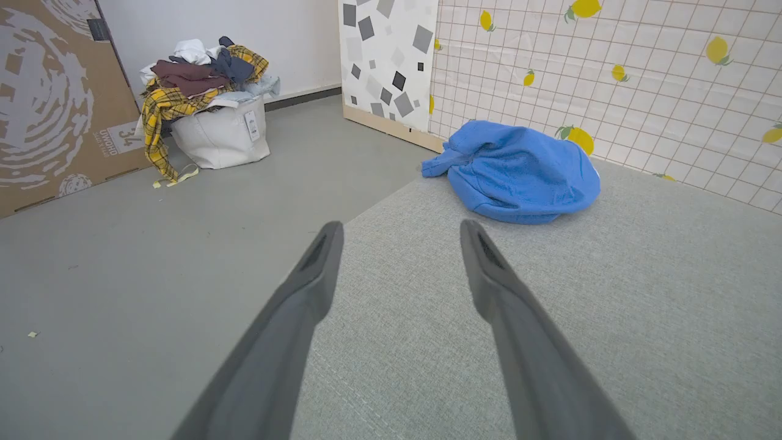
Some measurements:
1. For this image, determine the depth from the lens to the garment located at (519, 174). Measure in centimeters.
32.6 centimeters
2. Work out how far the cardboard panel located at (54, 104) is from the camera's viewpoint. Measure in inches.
36.0 inches
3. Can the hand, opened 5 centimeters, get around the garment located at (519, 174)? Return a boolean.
false
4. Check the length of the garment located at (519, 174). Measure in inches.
7.1 inches
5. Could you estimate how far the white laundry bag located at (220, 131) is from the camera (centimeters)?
112.3 centimeters
